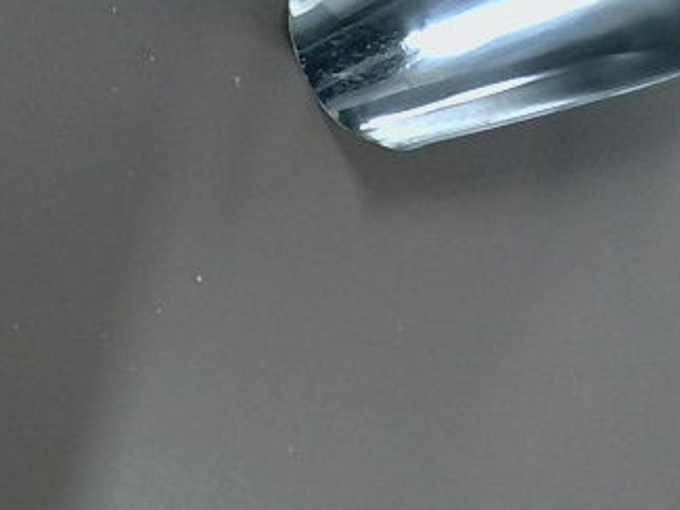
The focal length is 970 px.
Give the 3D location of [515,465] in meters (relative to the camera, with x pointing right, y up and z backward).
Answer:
(0.056, -0.067, -0.314)

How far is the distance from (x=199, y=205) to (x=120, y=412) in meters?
0.07

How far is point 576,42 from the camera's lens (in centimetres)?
29.0

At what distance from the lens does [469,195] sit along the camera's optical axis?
1.018ft

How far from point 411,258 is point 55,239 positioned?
11.2 cm

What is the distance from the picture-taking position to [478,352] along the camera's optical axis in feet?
1.02

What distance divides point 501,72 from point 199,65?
91mm

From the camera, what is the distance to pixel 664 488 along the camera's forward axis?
319 millimetres

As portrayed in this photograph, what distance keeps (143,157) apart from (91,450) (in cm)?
9.5

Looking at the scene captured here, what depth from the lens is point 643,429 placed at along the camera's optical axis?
318 millimetres

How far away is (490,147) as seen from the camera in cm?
31.0

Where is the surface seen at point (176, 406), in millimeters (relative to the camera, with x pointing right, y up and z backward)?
(-52, -48, -303)

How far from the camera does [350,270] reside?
307 millimetres

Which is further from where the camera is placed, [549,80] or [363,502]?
[363,502]

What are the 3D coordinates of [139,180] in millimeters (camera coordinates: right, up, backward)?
(-63, 23, -300)

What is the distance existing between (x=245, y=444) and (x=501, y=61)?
0.461ft

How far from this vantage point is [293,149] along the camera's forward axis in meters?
0.30

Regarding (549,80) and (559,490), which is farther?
(559,490)

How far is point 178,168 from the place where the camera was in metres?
0.30

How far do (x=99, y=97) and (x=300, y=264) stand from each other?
0.269 feet
